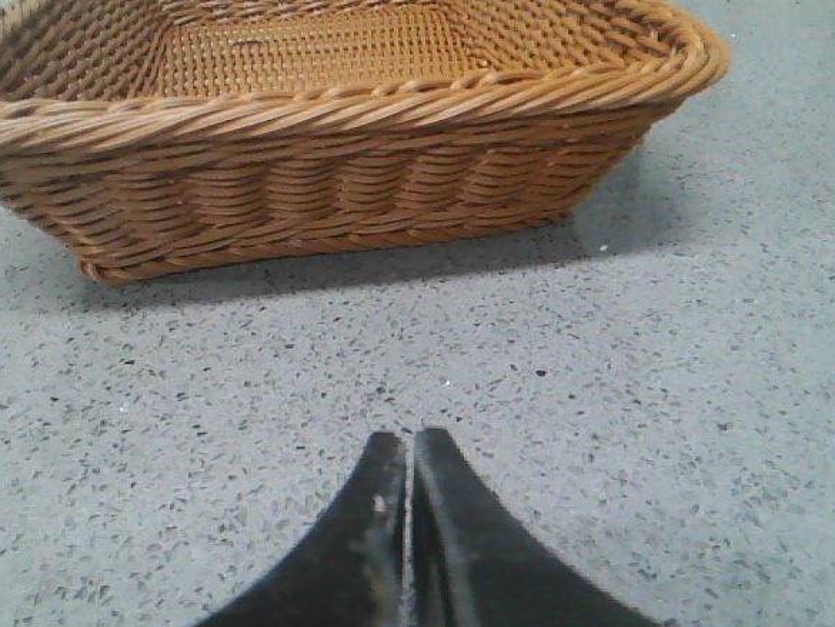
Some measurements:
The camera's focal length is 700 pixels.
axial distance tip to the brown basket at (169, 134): 8.2 centimetres.
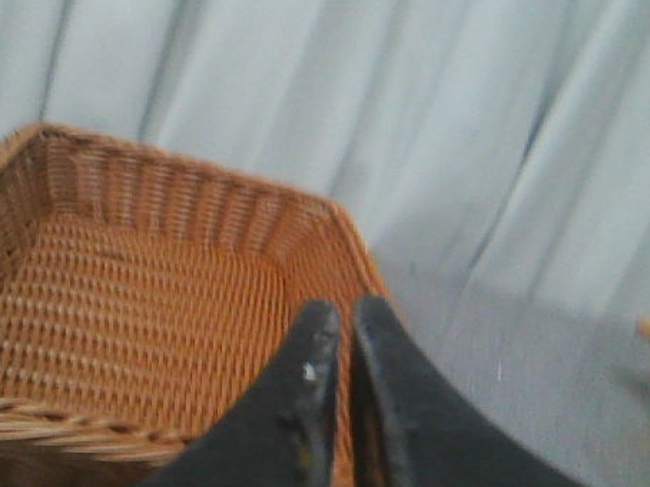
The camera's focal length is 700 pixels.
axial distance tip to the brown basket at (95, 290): 27.1 centimetres.
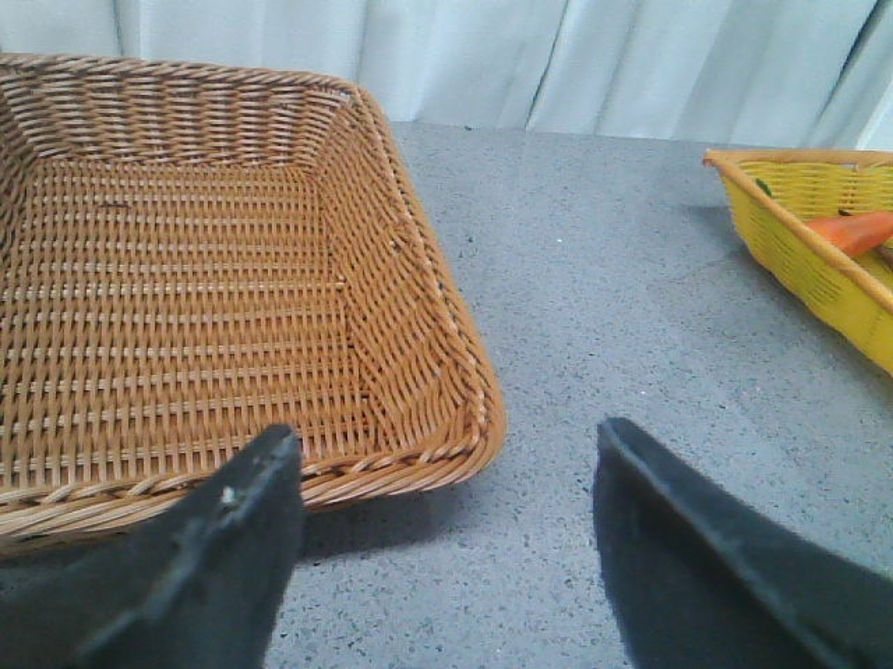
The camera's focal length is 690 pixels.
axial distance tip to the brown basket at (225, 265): 26.7 centimetres.
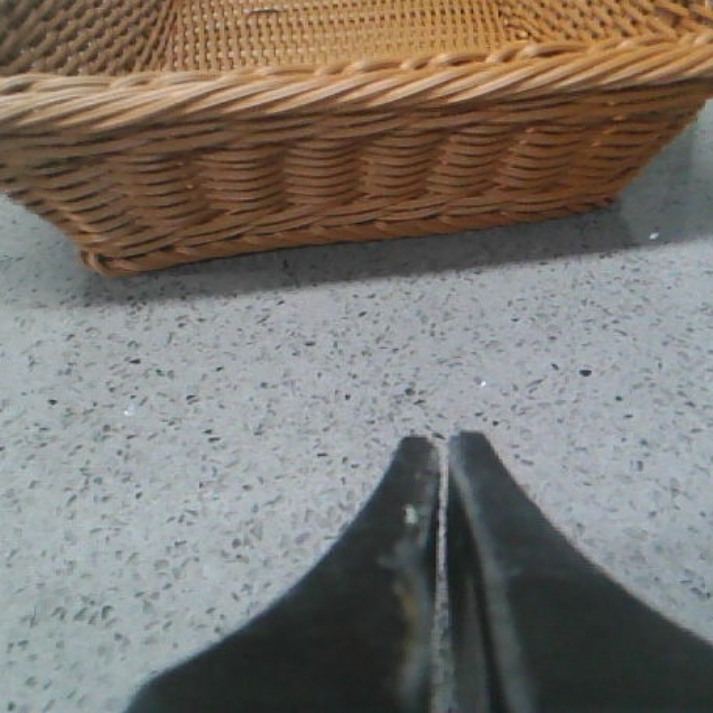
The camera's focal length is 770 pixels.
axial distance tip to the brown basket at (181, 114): 8.2 centimetres.
